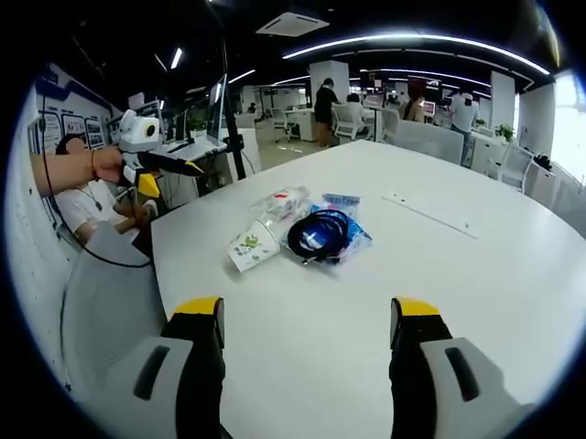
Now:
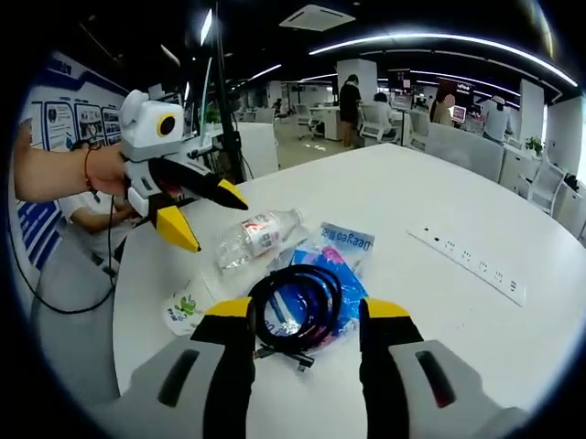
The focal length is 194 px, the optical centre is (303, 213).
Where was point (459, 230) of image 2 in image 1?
[420, 195]
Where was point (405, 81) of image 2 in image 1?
[376, 81]
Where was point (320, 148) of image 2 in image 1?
[295, 150]
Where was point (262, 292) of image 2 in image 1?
[296, 230]
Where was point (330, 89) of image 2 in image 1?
[302, 91]
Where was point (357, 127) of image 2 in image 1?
[332, 127]
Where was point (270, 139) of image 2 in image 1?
[253, 143]
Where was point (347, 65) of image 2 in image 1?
[320, 67]
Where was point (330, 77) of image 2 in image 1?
[302, 79]
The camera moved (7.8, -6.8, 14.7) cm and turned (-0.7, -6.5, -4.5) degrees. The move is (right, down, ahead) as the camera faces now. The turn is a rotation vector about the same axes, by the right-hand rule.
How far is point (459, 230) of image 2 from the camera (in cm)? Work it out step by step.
Match in image 1: (420, 195)
Lens distortion: too large to triangulate
Depth by eye ≈ 31.1 cm
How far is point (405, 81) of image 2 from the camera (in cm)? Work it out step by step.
Match in image 1: (376, 81)
Lens distortion: too large to triangulate
Depth by eye ≈ 232.4 cm
